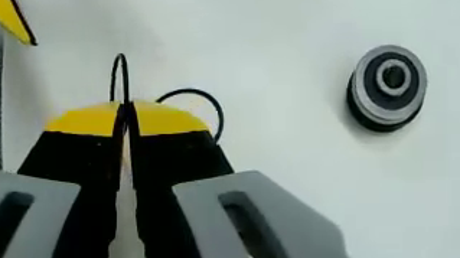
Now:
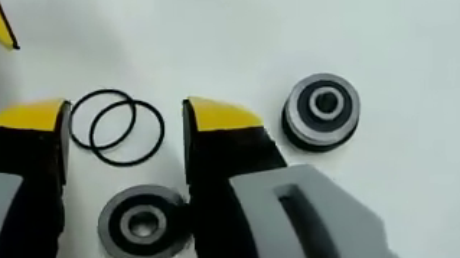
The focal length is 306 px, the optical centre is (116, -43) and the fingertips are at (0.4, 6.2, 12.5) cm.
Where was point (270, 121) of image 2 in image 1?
[331, 102]
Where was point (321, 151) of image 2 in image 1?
[388, 131]
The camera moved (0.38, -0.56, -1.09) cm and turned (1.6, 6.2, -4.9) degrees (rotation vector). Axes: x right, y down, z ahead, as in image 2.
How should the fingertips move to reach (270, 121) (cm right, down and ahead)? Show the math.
In image 1: (331, 102)
Lens distortion: too large to triangulate
Depth ~ 13.3 cm
Right of the camera ~ 8.3 cm
Down from the camera ~ 8.9 cm
Offset = (right, down, depth) - fingertips = (8.3, 8.9, 13.3) - (0.4, 6.2, 12.5) = (7.9, 2.7, 0.8) cm
Between the fingers? no
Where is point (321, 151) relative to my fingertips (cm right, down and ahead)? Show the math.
In image 1: (388, 131)
Lens distortion: too large to triangulate
Depth ~ 10.5 cm
Right of the camera ~ 10.3 cm
Down from the camera ~ 9.8 cm
Offset = (right, down, depth) - fingertips = (10.3, 9.8, 10.5) - (0.4, 6.2, 12.5) = (9.9, 3.6, -2.0) cm
Between the fingers? no
